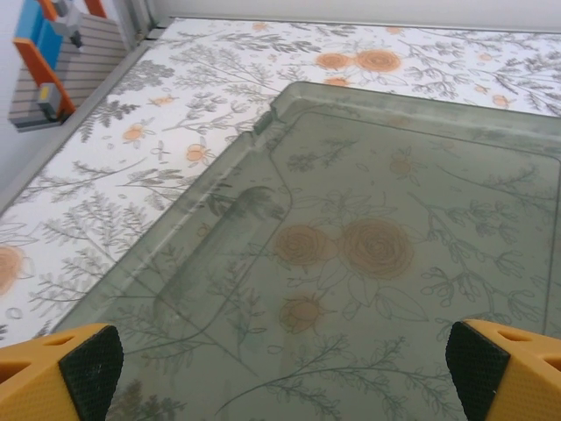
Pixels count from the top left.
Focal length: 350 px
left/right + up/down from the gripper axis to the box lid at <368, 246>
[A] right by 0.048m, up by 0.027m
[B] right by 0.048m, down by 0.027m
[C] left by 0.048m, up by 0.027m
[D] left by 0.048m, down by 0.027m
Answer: B
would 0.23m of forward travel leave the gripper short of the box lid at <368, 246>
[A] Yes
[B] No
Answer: B
